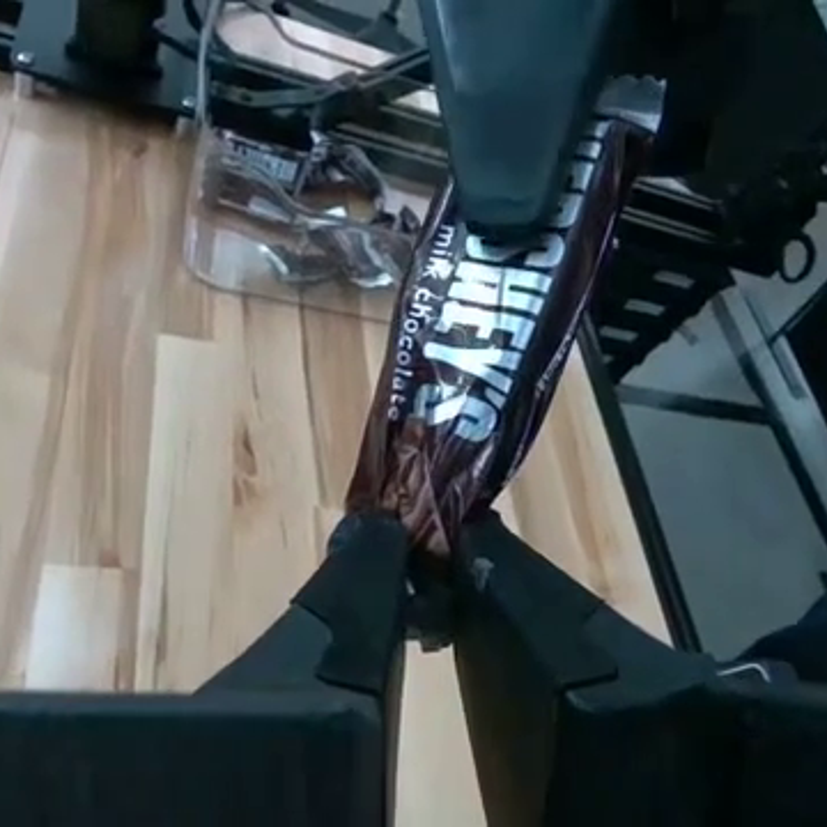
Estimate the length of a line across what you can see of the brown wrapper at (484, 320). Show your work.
Actual span ≈ 2.6 cm
Edge pixels: (403, 288), (568, 354)
Span in pixels = √((568 - 403)² + (354 - 288)²) = 178 px
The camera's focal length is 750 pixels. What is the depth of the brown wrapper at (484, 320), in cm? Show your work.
Distance from the camera = focal length × actual span / span in pixels = 750 × 2.6 / 178 = 11.0 cm
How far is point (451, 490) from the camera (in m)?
0.103
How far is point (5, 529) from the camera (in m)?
0.339
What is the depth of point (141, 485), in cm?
37.7
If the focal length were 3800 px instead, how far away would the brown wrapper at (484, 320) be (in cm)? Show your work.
Distance from the camera = focal length × actual span / span in pixels = 3800 × 2.6 / 178 = 55.5 cm
